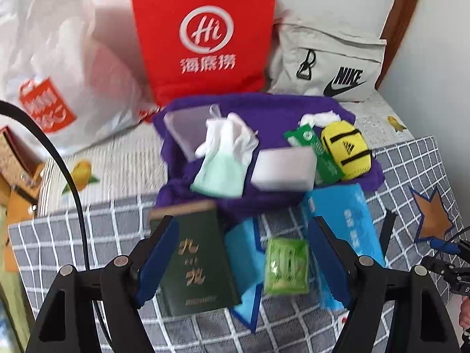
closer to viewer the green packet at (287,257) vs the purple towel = The green packet
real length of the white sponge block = 83 mm
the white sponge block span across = 56 mm
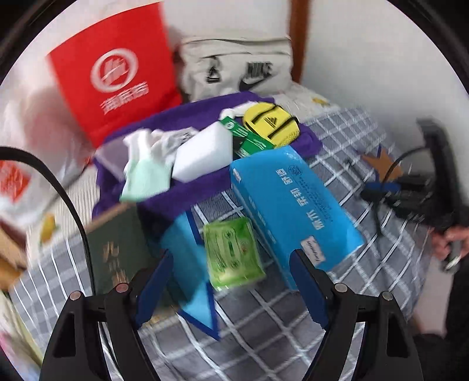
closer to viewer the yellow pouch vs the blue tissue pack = The blue tissue pack
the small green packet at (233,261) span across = 53 mm
